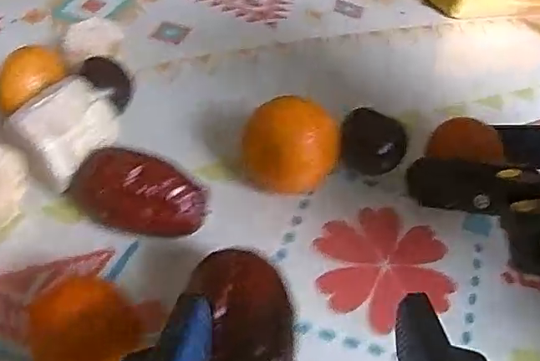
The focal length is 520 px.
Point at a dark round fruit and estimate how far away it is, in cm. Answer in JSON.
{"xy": [374, 142], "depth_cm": 19.8}
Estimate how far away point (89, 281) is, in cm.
12.9
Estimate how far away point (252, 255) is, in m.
0.14
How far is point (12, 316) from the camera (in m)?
0.14
